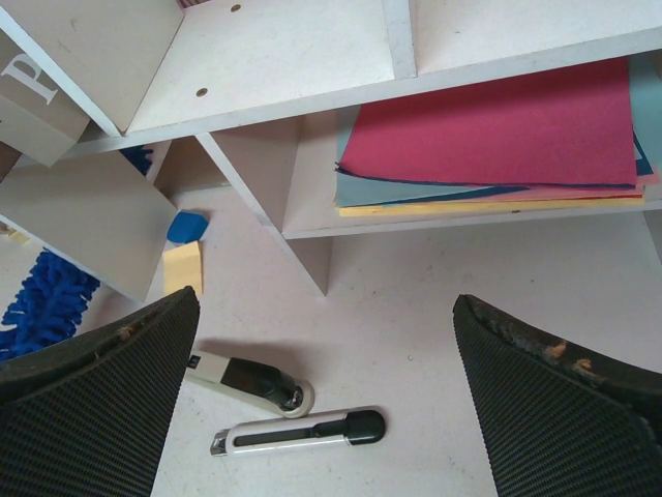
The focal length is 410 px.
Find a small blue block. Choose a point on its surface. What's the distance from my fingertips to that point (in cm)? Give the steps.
Where the fingertips would meet: pixel (325, 300), depth ≈ 14.9 cm
Small blue block: pixel (189, 225), depth ≈ 54.2 cm
Forward = object depth - fingertip depth = 54.2 - 14.9 = 39.3 cm
Right of the fingertips ≈ -18.4 cm
Down from the fingertips ≈ -5.4 cm
Straight-line distance = sqrt(forward^2 + right^2 + down^2) = sqrt(39.3^2 + (-18.4)^2 + (-5.4)^2) = 43.7 cm
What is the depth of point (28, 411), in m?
0.067
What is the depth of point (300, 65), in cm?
24.0
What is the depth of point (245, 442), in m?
0.376
